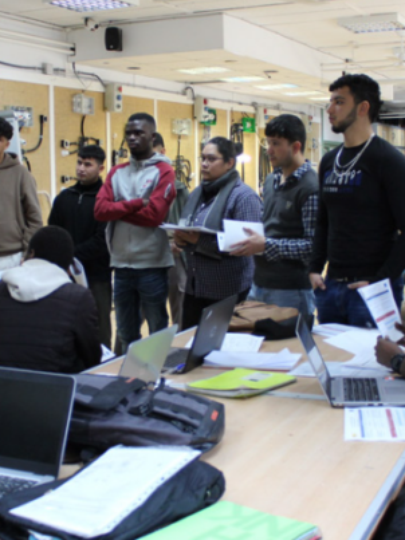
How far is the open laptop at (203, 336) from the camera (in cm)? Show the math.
Opposite edges: (237, 296), (175, 373)
True span ≈ 34.8 cm
Span in pixels = √((237 − 175)² + (373 − 296)²) = 99 px
Focal length ≈ 800 px
Distance = focal length × true span / span in pixels = 800 × 34.8 / 99 = 281.2 cm
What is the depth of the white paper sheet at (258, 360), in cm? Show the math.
Opposite edges: (204, 360), (300, 360)
True span ≈ 34.5 cm
Span in pixels = 300 − 204 = 96 px
Distance = focal length × true span / span in pixels = 800 × 34.5 / 96 = 287.5 cm
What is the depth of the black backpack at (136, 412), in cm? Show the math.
Opposite edges: (72, 416), (224, 429)
True span ≈ 36.6 cm
Span in pixels = √((224 − 72)² + (429 − 416)²) = 153 px
Distance = focal length × true span / span in pixels = 800 × 36.6 / 153 = 191.4 cm
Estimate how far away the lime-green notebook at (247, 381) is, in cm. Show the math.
Opposite edges: (187, 383), (292, 383)
True span ≈ 32.9 cm
Span in pixels = 292 − 187 = 105 px
Distance = focal length × true span / span in pixels = 800 × 32.9 / 105 = 250.7 cm
